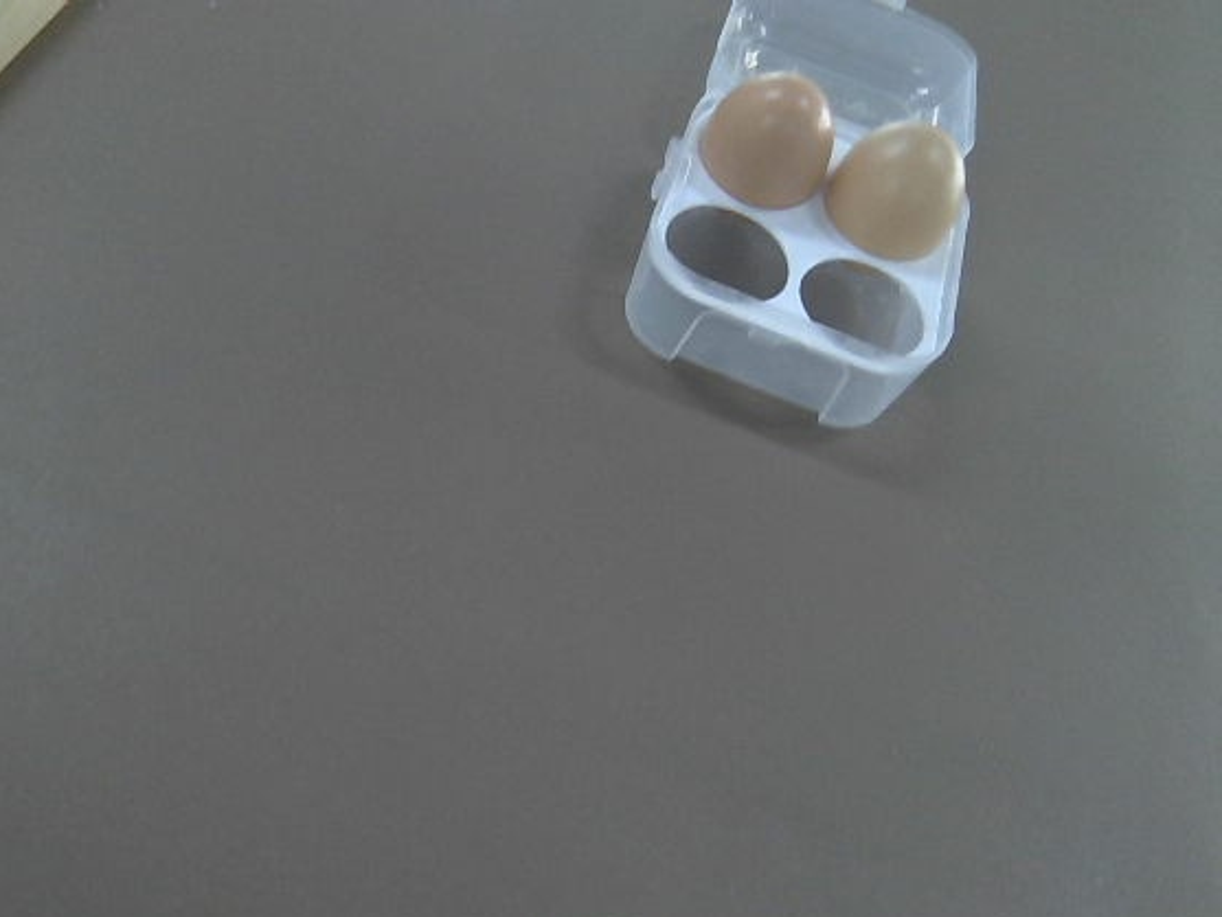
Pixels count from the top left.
* **width across the egg near x=766, y=143:** 4 centimetres.
* **the egg near x=766, y=143 depth:** 32 centimetres.
